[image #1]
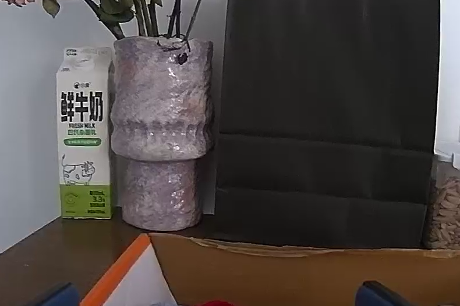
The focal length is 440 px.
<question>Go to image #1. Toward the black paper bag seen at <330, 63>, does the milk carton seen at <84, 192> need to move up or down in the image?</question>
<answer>up</answer>
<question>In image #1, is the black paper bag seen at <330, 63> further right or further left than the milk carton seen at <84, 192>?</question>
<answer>right</answer>
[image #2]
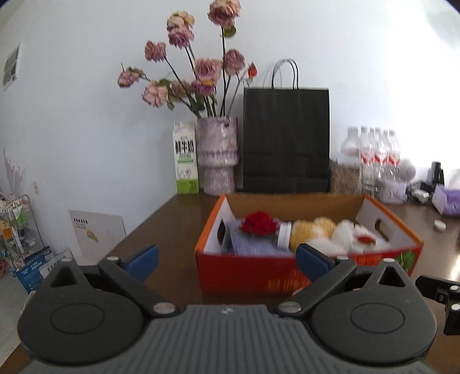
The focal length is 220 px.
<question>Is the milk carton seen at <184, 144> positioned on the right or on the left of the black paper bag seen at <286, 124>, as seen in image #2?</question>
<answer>left</answer>
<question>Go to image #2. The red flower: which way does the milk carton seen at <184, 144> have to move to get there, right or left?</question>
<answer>right</answer>
